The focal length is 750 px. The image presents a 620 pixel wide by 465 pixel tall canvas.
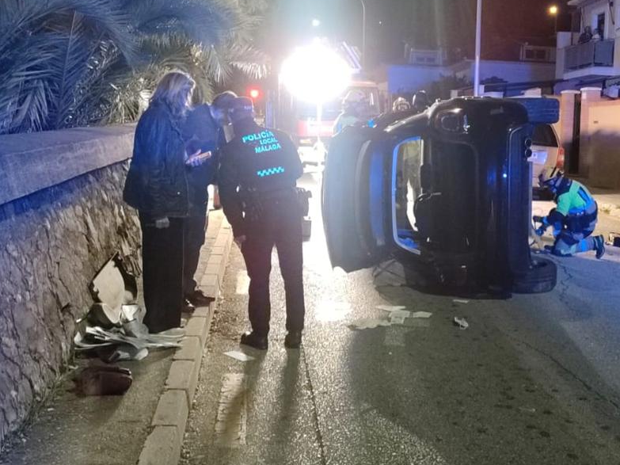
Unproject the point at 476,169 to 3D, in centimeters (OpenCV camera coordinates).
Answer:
(140, -53, 622)

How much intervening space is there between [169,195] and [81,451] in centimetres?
213

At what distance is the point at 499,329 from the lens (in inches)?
266

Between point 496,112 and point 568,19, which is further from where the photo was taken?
point 568,19

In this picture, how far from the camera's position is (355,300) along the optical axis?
7.77 metres

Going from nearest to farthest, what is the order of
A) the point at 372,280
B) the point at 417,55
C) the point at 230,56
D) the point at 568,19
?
the point at 372,280, the point at 230,56, the point at 568,19, the point at 417,55

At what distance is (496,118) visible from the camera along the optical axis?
20.0 ft

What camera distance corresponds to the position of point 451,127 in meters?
6.18

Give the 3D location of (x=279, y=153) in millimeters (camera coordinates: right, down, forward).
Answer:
(-240, -636, 5956)

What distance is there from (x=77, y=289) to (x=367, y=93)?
621 inches

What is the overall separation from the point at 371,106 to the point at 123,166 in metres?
7.54

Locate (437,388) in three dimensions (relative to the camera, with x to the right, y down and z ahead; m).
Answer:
(0.91, 1.10, 5.34)

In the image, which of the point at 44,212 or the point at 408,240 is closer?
the point at 44,212

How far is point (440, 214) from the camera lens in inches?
263

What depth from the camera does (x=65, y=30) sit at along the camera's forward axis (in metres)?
7.37

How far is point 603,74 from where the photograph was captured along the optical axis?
30487 mm

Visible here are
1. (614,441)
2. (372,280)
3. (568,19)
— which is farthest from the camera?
(568,19)

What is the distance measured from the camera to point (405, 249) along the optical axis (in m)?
6.84

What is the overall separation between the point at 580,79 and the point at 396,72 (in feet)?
75.7

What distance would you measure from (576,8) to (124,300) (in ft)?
115

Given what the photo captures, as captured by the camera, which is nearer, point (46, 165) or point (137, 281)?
point (46, 165)

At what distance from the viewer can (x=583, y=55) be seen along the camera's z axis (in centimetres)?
3238

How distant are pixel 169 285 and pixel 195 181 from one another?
113 centimetres
